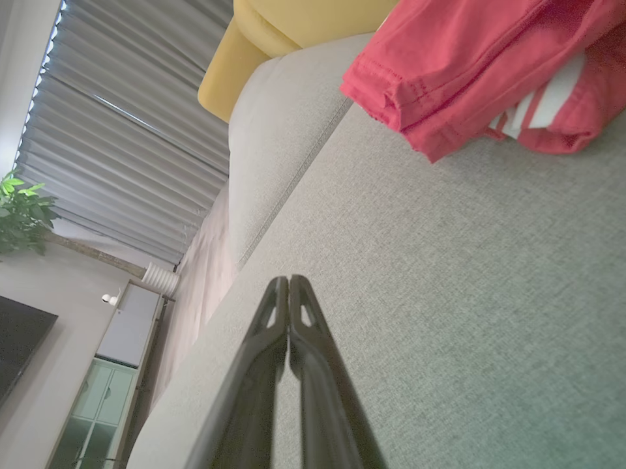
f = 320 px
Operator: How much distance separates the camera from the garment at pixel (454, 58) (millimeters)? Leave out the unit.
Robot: 161
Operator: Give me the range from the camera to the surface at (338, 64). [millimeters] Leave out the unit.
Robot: 628
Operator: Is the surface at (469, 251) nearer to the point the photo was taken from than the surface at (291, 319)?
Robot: No.
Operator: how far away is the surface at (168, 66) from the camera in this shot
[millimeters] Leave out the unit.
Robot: 3239
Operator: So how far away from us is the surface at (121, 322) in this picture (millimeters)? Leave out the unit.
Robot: 2495
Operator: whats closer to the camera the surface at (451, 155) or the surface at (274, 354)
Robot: surface at (274, 354)
